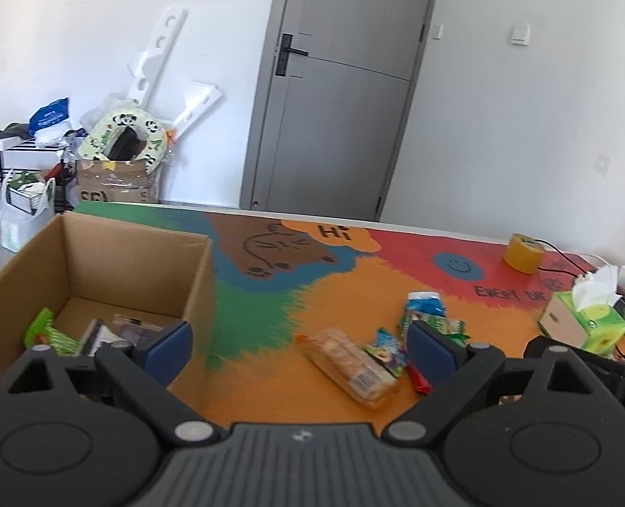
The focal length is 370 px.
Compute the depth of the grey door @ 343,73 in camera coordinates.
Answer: 1766 millimeters
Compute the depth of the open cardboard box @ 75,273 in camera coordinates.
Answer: 304 millimeters
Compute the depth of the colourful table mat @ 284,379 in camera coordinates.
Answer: 313 millimeters
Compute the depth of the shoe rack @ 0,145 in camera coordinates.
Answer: 1359 millimeters
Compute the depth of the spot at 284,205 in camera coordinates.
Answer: 2104 millimeters
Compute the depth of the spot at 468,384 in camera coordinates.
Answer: 77 millimeters
